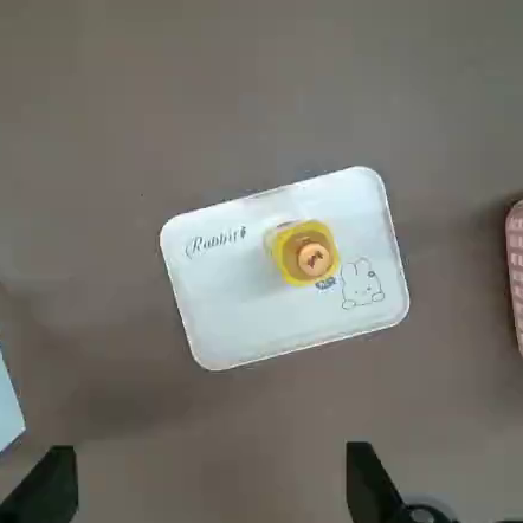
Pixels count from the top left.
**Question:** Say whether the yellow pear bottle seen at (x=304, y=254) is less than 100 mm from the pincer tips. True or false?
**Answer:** false

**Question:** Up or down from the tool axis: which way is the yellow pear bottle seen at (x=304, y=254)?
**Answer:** up

